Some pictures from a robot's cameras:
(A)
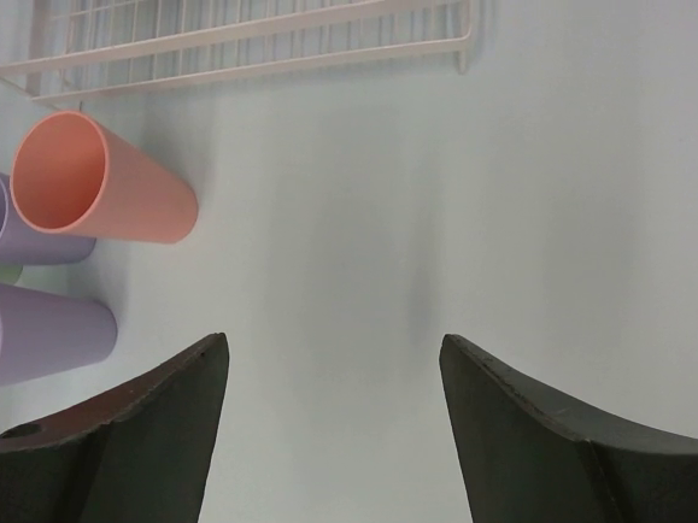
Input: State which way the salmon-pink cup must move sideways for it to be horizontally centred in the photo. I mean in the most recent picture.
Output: right
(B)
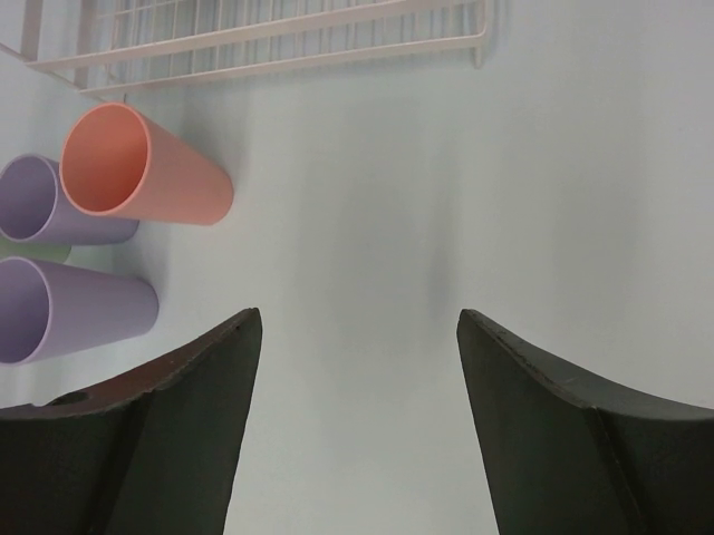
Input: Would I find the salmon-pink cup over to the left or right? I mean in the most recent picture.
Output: left
